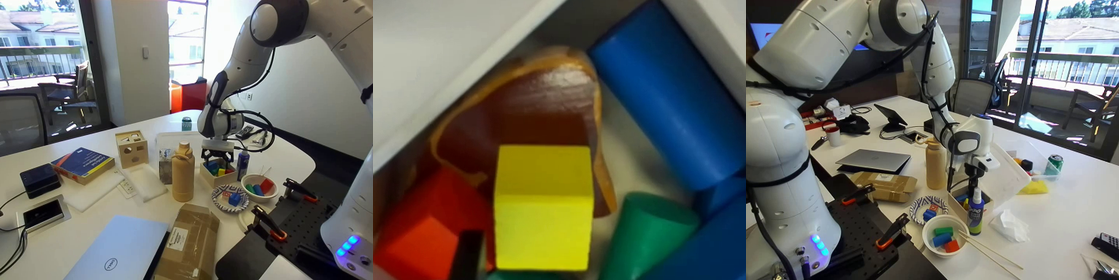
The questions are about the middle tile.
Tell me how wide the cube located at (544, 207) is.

1.2 in.

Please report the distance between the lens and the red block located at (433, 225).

6.7 in.

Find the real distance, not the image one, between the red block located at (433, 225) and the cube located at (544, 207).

1.4 in.

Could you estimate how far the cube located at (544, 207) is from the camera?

6.4 in.

